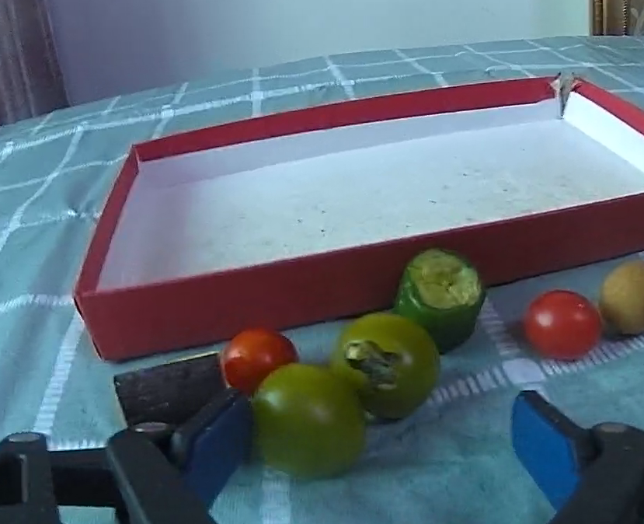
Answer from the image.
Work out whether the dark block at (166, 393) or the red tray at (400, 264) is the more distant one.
the red tray
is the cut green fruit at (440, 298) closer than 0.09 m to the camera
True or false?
false
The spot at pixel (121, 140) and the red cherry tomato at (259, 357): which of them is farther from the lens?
the spot at pixel (121, 140)
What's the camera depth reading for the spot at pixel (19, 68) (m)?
1.163 m
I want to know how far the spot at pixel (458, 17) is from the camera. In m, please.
1.116 m
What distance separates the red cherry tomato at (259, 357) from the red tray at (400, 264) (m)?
0.068 m
